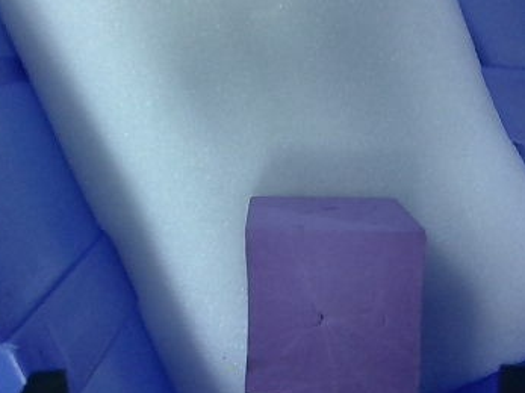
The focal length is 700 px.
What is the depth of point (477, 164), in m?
0.28
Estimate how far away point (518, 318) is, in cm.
28.9
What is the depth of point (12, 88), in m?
0.28
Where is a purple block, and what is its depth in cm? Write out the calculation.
Position in the image: (335, 265)
Edges: (249, 300), (420, 302)
Size in the image = sqrt((420 - 249)**2 + (302 - 300)**2) = 171 px
Actual size ~ 5.6 cm
Depth = focal length * actual size / size in the image = 700 * 5.6 / 171 = 22.9 cm
